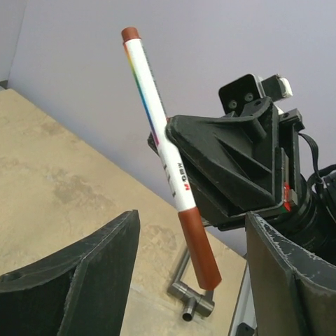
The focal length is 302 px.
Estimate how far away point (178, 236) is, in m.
0.658
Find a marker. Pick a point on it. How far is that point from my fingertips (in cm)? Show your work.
Where the fingertips would meet: pixel (190, 220), depth ≈ 14.8 cm
Marker: pixel (168, 150), depth ≈ 15.4 cm
Ahead = object depth − fingertip depth = 15.4 − 14.8 = 0.6 cm
Right of the fingertips ≈ -1.2 cm
Down from the fingertips ≈ -3.5 cm
Distance = √(ahead² + right² + down²) = √(0.6² + (-1.2)² + (-3.5)²) = 3.7 cm
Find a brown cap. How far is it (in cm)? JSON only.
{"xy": [198, 246], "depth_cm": 14.7}
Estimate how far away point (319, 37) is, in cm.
52.3
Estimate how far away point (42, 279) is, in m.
0.070
